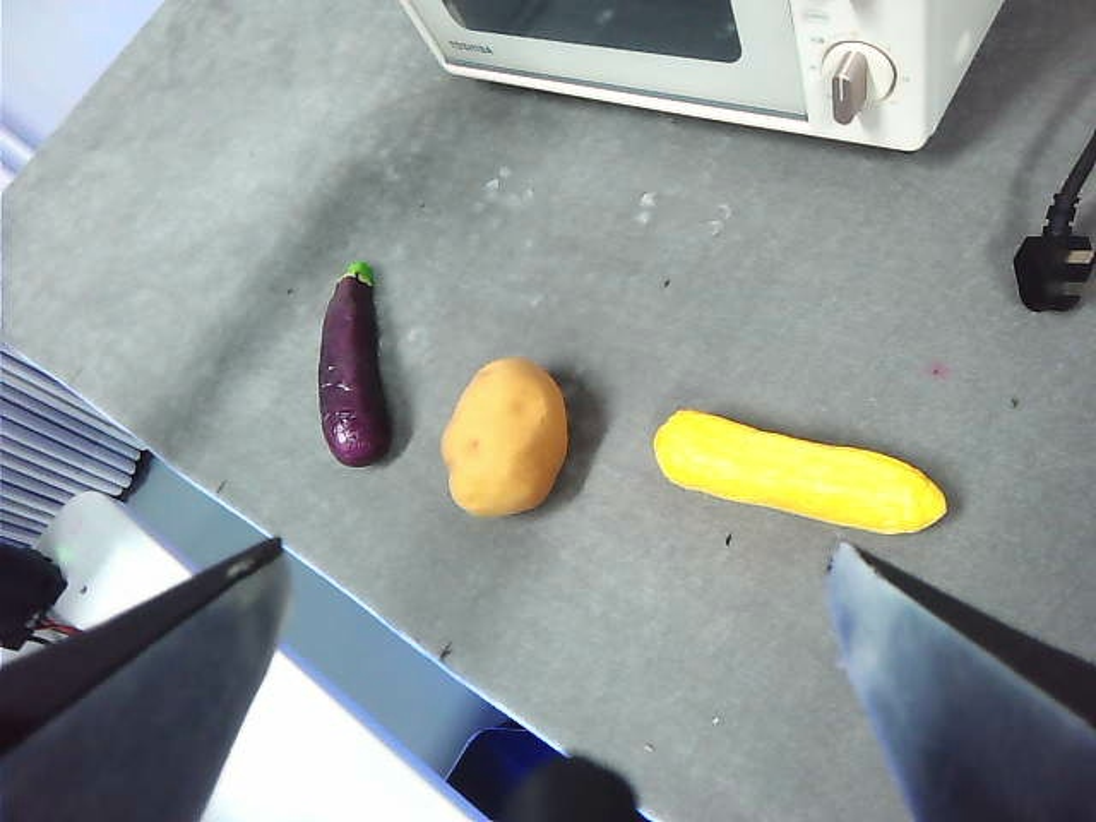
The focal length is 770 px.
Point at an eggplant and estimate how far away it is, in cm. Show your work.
Location: (350, 372)
Opposite edges: (319, 369), (378, 362)
Apparent size = √((378 - 319)² + (369 - 362)²) = 59 px
Actual size ≈ 3.8 cm
Distance = focal length × actual size / apparent size = 770 × 3.8 / 59 = 49.6 cm
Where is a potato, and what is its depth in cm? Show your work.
Location: (507, 435)
Opposite edges: (471, 514), (543, 368)
Apparent size = √((543 - 471)² + (514 - 368)²) = 163 px
Actual size ≈ 8.8 cm
Distance = focal length × actual size / apparent size = 770 × 8.8 / 163 = 41.6 cm
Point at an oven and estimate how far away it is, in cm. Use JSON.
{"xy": [720, 52], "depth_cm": 42.2}
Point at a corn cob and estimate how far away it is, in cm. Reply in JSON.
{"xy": [798, 471], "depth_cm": 35.1}
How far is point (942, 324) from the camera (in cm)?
39.1
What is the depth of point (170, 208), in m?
0.696
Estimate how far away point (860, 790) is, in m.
0.320
